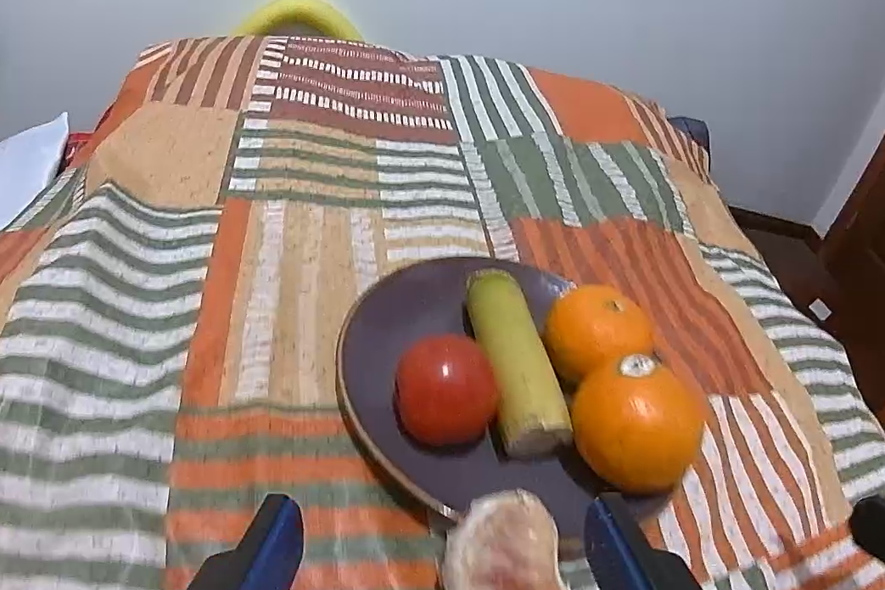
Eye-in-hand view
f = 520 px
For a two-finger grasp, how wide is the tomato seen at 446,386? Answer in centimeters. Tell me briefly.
4.4 centimetres, roughly.
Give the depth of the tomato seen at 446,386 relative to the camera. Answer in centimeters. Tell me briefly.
About 22.0 centimetres from the camera.
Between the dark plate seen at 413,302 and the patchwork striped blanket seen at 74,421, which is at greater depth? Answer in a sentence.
I think the dark plate.
